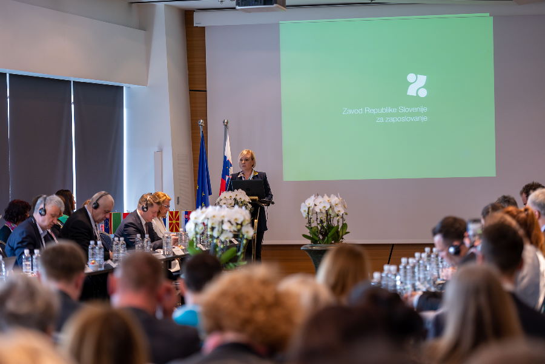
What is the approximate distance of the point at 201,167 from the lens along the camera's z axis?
59.9ft

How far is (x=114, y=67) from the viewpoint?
1769 cm

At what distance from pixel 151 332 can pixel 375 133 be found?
44.5ft

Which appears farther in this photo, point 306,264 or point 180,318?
point 306,264

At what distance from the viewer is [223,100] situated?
18995 mm

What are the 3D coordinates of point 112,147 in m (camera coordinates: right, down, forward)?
(-2.22, -0.47, 18.49)

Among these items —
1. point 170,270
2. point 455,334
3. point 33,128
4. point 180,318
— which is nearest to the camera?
point 455,334

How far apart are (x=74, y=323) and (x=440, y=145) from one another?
50.6ft

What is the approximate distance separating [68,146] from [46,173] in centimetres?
75

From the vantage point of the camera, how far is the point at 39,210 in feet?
35.8

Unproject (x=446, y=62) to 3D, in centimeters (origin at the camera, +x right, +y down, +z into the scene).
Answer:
(238, -163, 1821)

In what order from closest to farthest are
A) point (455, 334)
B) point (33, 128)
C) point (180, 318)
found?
point (455, 334)
point (180, 318)
point (33, 128)

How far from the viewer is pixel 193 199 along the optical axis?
762 inches

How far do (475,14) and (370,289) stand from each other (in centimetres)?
1397

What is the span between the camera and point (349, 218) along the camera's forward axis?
1861cm

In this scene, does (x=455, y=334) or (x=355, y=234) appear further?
(x=355, y=234)

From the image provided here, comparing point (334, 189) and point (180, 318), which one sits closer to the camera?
point (180, 318)

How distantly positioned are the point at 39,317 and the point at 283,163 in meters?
14.6

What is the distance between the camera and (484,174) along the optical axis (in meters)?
18.2

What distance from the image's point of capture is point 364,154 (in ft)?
60.7

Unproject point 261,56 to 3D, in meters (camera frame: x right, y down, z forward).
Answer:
(-0.16, -1.78, 18.86)

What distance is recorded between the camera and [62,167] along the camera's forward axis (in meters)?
16.9

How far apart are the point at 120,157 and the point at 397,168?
3.88 metres
